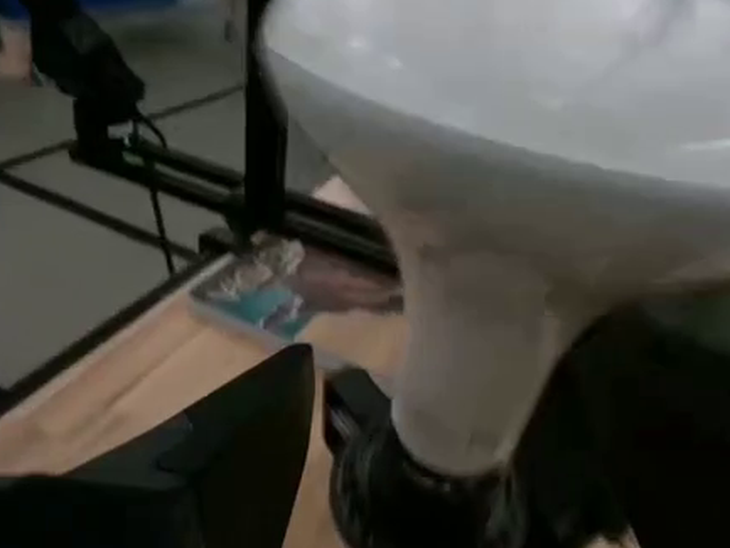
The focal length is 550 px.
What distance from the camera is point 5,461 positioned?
36.4cm

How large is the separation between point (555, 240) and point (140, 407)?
38.6cm

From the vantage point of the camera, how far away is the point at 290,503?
0.092m

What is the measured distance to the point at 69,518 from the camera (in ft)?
0.131

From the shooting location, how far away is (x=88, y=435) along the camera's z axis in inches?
15.16

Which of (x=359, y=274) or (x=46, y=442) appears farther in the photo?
(x=359, y=274)

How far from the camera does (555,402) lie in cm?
18.0

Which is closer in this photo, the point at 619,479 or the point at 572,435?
the point at 619,479

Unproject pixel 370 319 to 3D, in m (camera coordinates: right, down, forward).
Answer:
(0.006, 0.042, 0.506)

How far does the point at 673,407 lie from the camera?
0.075m

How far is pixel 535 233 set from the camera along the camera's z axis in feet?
0.301

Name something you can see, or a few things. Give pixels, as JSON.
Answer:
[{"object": "black socket", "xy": [422, 491]}]

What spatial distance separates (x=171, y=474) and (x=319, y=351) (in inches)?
16.11

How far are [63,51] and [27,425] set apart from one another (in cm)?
42.4

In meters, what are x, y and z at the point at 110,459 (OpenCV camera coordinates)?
(-0.028, 0.021, 0.063)

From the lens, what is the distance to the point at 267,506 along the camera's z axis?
80 millimetres

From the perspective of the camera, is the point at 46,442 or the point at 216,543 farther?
the point at 46,442

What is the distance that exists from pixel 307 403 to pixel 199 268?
47.3cm
